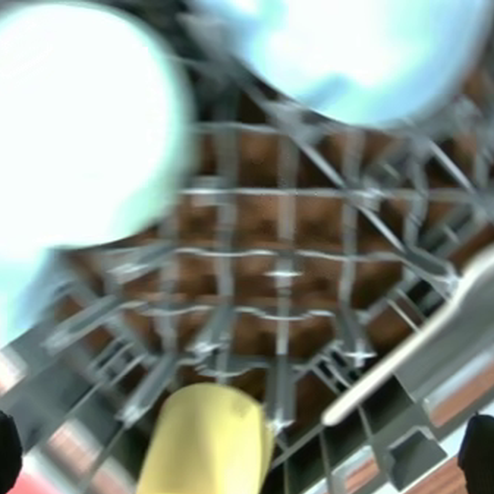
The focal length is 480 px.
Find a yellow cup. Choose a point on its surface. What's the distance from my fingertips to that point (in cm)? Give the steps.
Where the fingertips would meet: at (236, 437), depth ≈ 9.5 cm
Yellow cup: at (207, 461), depth ≈ 24.4 cm
Ahead = object depth - fingertip depth = 24.4 - 9.5 = 14.9 cm
Right of the fingertips ≈ -1.5 cm
Down from the fingertips ≈ 6.7 cm
Distance = √(ahead² + right² + down²) = √(14.9² + (-1.5)² + 6.7²) = 16.4 cm
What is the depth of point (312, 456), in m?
0.29
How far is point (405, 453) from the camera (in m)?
0.23
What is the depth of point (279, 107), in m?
0.28
